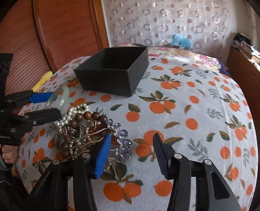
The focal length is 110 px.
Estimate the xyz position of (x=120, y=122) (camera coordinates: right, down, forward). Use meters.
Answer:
(-0.015, 0.027, 0.160)

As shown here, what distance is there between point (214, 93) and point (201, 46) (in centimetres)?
190.6

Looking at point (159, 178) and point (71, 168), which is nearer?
point (71, 168)

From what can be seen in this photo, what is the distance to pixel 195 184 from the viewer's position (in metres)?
0.08

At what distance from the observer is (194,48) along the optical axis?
4.729ft

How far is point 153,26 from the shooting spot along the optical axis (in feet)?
4.90

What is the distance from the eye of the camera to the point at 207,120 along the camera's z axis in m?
0.14

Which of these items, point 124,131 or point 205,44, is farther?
point 205,44

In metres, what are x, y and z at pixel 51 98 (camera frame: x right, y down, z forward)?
(-0.149, -0.015, 0.158)

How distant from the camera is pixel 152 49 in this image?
115.6 centimetres

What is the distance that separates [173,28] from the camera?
4.550 feet

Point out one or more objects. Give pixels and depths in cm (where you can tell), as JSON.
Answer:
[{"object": "bedspread", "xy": [192, 105], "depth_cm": 16.4}, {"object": "yellow cloth", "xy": [41, 80]}, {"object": "bangle", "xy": [63, 94]}, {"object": "wooden headboard", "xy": [64, 28]}, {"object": "purple crystal hairpiece", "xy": [121, 139], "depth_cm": 13.4}]

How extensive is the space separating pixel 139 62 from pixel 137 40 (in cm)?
205.8

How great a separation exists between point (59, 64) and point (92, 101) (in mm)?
904

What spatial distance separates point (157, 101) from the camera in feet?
0.59

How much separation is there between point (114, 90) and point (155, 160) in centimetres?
14.1

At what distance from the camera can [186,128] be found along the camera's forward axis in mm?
137

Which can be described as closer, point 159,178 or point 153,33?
point 159,178
